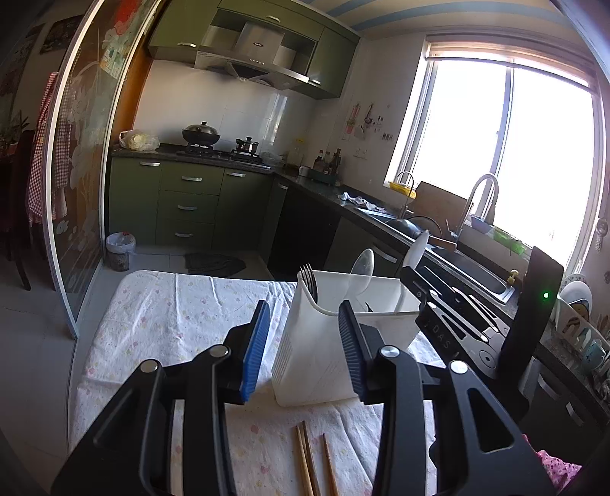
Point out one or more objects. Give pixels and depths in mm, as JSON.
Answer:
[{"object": "bench", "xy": [172, 305], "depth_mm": 322}]

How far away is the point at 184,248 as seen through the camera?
1.711 metres

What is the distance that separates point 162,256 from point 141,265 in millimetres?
216

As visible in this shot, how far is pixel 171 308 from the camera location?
317mm

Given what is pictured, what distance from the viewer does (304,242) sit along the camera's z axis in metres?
1.378

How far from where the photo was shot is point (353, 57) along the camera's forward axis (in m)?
1.680

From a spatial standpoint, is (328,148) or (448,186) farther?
(328,148)

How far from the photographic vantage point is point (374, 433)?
0.698ft

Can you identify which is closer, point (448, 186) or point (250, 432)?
point (250, 432)

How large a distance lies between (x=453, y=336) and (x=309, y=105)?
2567 mm

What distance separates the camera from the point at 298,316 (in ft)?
0.624

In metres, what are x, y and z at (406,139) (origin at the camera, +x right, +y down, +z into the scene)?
(0.757, -0.814, 1.469)

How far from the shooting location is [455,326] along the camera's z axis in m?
0.134

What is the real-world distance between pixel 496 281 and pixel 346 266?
0.729m

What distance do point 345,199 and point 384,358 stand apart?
127.7cm

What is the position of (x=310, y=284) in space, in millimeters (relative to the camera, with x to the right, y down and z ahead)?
(6, 30, 204)

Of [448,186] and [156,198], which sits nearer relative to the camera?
[448,186]

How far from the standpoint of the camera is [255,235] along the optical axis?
196.4 cm
